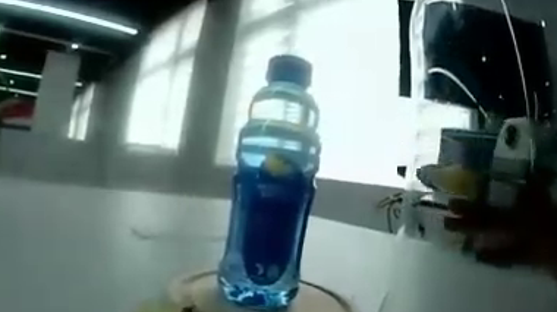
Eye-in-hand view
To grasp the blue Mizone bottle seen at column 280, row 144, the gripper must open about 6.2 centimeters.
